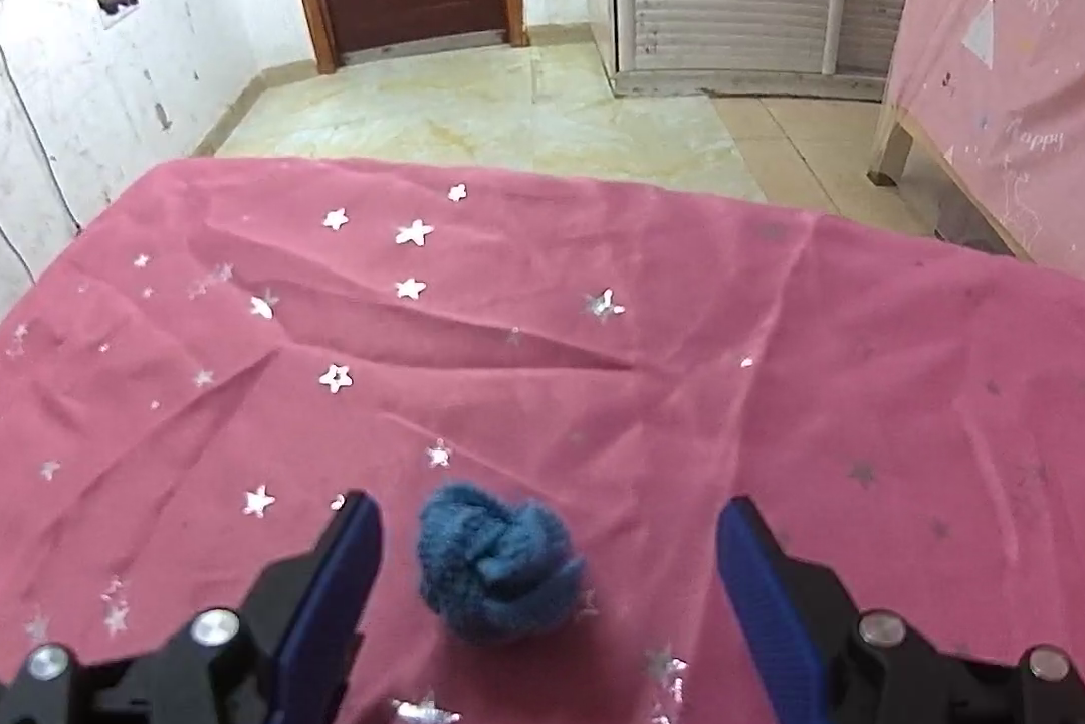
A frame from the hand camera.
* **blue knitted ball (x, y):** x=498, y=576
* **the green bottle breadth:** not visible
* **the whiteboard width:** no whiteboard in view
